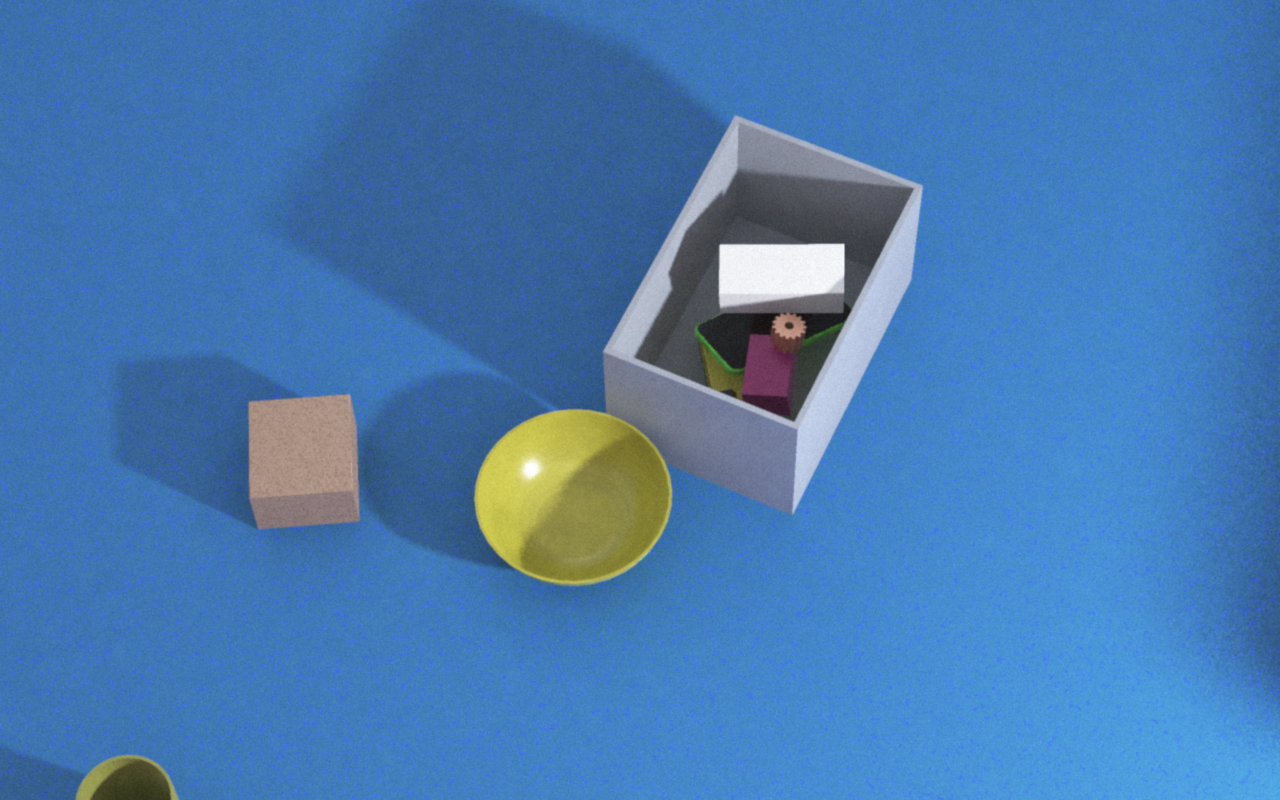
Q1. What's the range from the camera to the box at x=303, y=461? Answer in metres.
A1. 2.74

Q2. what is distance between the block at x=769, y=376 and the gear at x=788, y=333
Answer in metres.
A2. 0.05

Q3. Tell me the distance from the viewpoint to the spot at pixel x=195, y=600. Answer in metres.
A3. 2.74

